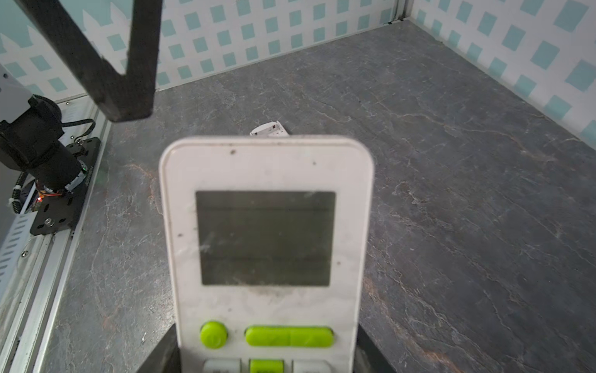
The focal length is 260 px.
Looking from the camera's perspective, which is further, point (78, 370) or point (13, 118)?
point (13, 118)

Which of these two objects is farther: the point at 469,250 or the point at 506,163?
the point at 506,163

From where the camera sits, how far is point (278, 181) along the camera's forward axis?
0.07m

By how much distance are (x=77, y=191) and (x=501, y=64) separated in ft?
2.50

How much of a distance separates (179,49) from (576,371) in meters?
0.78

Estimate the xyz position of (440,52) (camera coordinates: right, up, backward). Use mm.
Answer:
(272, 242, -549)

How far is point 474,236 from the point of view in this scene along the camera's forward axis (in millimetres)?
317

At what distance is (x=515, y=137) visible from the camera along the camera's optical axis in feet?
1.32

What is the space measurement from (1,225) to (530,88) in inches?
35.13

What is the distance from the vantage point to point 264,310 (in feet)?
0.24

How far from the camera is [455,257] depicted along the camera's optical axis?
0.999 feet

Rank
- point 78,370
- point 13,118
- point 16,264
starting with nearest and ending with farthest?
point 78,370 < point 13,118 < point 16,264

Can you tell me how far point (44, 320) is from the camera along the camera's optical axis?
0.28 metres

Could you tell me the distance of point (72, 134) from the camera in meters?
0.49

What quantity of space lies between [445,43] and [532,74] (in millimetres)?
198

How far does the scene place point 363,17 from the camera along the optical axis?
0.70 metres

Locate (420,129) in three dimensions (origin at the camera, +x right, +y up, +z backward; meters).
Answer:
(0.183, 0.081, -0.427)

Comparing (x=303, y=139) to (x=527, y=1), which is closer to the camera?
(x=303, y=139)

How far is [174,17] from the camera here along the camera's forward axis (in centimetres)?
56.2

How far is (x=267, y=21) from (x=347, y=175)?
2.231 feet

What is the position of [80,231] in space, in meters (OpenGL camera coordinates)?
(-0.330, -0.064, -0.354)

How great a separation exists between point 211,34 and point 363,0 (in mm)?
381

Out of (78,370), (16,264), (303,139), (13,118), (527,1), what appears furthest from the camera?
(527,1)
